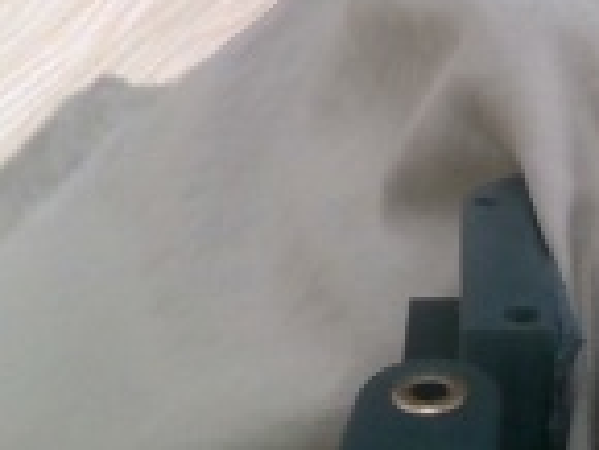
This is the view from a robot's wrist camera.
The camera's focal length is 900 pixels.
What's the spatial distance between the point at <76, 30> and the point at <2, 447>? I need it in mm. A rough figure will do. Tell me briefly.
Close to 219 millimetres.
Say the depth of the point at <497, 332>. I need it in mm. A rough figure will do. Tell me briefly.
Around 80 millimetres.
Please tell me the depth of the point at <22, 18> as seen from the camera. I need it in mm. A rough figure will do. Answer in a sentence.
The depth is 423 millimetres.
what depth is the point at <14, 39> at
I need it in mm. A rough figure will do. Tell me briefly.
Roughly 412 millimetres.
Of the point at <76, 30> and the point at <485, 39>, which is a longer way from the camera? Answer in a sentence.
The more distant is the point at <76, 30>.
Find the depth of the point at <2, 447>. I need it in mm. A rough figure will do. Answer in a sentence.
It's roughly 261 millimetres from the lens.
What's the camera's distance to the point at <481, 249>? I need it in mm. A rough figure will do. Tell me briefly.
About 95 millimetres.
